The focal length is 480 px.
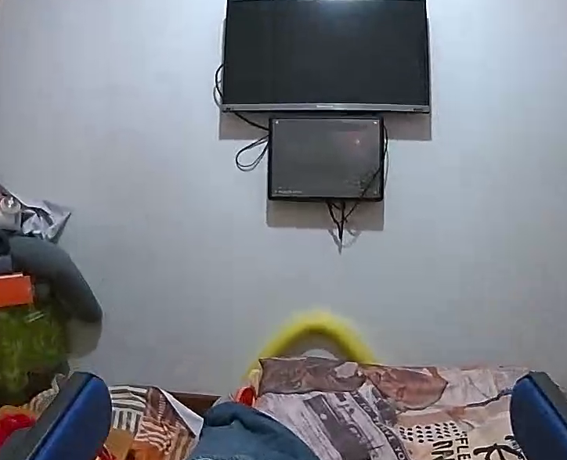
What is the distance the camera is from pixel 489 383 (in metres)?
0.958

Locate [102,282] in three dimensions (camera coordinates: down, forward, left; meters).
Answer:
(0.206, 1.812, 0.723)

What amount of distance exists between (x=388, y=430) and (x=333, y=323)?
0.873m

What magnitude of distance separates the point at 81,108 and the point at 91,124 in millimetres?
87

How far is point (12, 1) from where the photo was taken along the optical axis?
1802 mm

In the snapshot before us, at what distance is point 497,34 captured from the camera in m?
1.597

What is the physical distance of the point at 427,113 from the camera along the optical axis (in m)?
1.648

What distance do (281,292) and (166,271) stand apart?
44.5 cm

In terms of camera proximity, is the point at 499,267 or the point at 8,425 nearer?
the point at 8,425

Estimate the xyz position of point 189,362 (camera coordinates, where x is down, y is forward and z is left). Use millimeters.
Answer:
(511, 1792, 367)

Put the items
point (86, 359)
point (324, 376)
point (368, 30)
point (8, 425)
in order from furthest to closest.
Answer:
point (86, 359)
point (368, 30)
point (324, 376)
point (8, 425)

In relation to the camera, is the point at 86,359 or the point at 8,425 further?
the point at 86,359

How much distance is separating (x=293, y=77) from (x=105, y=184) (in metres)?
0.827

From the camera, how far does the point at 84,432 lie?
10.1cm

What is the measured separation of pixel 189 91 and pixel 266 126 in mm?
330

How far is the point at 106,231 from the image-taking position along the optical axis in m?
1.800

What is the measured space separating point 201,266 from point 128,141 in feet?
1.839

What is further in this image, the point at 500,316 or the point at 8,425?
the point at 500,316

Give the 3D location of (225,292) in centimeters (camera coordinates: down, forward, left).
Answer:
(22.9, 176.4, 21.4)

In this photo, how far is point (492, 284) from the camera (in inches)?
65.32

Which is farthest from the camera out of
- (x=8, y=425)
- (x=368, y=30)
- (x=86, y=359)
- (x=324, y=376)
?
(x=86, y=359)

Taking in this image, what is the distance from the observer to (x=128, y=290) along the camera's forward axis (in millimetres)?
1803

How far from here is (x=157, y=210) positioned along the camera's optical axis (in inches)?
69.87
